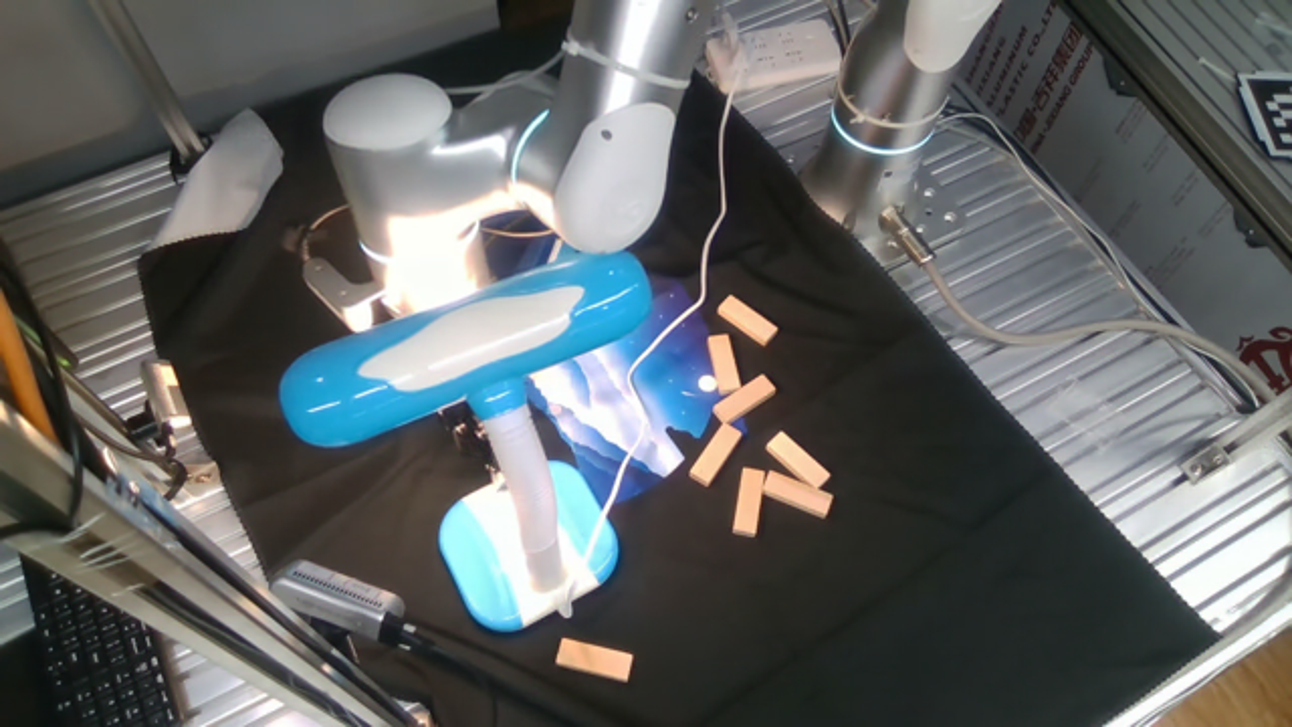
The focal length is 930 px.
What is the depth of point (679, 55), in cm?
65.7
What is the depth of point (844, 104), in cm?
106.8
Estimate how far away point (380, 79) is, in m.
0.66
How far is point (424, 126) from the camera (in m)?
0.68
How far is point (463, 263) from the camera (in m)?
0.78
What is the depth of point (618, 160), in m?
0.68
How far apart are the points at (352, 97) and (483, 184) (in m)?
0.12
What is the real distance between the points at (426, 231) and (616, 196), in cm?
16.0
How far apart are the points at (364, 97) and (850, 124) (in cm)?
61.3
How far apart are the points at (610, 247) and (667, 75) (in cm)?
13.6
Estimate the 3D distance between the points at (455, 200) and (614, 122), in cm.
15.7
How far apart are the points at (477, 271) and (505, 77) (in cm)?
16.4
